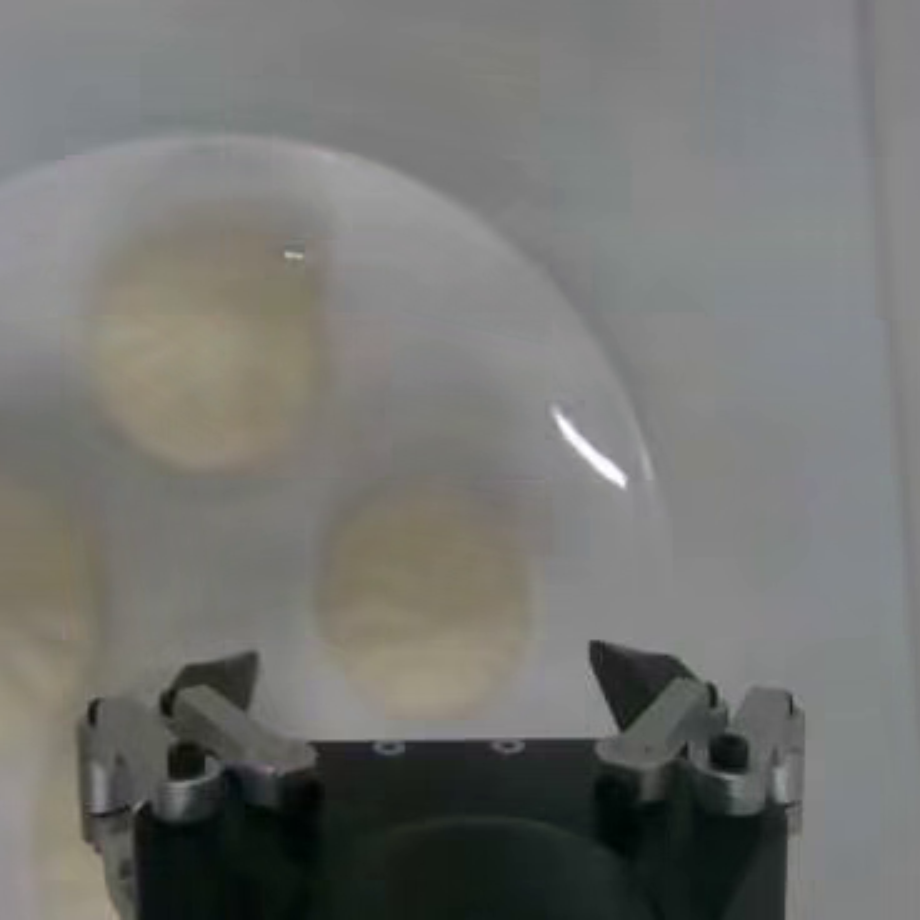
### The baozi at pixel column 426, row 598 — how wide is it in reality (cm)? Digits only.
8.5

